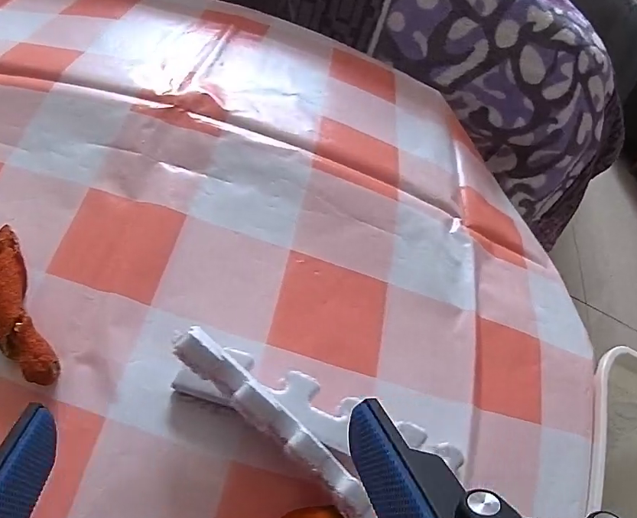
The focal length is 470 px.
**So how far away from us is the checked desk at (89, 150) in this picture? Tell me briefly.**
I'd say 237 mm.

**Tell me the distance between the checked desk at (89, 150) and the long orange peel at (14, 309). Tell me briefly.**
Roughly 111 mm.

**depth check: the point at (151, 483) vs the point at (405, 408), which is farther
Tell me briefly.**
The point at (405, 408) lies farther out.

**which is nearer, the point at (601, 343) or the white foam strip at (272, 418)
Tell me briefly.**
That's the white foam strip at (272, 418).

**What's the camera's distance to the long orange peel at (14, 309)? Tell me briefly.**
The long orange peel at (14, 309) sits about 165 mm away.

**Range to the point at (497, 436)? Tell me briefly.**
227 mm, roughly.

**For the log: distance between the white foam strip at (272, 418) and the point at (405, 408)? Tell me briefly.**
Approximately 82 mm.

**Check whether the point at (409, 119) lies at a greater depth than the point at (197, 231). (Y/N)**
Y

